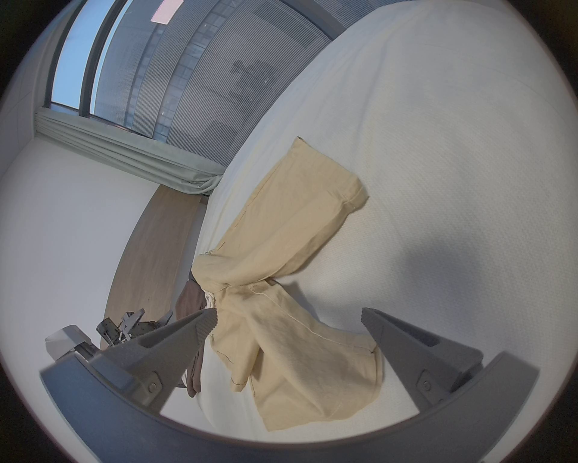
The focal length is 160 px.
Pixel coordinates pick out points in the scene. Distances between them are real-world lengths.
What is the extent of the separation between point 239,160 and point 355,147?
0.785 metres

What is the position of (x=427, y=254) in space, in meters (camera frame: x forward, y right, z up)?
(0.081, 0.090, -0.015)

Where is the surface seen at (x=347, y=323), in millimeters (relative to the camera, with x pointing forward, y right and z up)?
(109, 47, -72)

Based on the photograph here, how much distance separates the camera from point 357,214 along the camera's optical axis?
5.31 inches

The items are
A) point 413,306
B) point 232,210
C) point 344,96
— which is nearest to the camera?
point 413,306

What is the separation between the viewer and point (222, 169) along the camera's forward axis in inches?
47.06

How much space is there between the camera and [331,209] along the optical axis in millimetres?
141

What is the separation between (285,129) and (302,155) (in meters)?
0.191

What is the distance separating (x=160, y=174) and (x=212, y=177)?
1.434ft

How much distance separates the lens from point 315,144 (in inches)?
9.07

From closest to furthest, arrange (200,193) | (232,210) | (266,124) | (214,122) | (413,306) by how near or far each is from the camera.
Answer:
(413,306) → (232,210) → (266,124) → (214,122) → (200,193)

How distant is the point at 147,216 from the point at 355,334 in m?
1.362

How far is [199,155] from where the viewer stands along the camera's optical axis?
115.7 centimetres

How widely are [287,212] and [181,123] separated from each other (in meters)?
1.337

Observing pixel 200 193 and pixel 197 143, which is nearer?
pixel 197 143

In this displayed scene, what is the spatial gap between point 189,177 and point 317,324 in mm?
1364

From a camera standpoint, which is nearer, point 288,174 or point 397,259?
point 397,259

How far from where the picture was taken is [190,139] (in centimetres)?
102.8

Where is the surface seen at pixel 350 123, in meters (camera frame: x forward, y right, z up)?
(0.176, 0.083, 0.147)

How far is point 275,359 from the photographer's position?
0.352 feet

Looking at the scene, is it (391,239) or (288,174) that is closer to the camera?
(391,239)

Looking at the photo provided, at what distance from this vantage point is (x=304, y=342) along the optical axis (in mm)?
118

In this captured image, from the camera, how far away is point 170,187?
43.82 inches
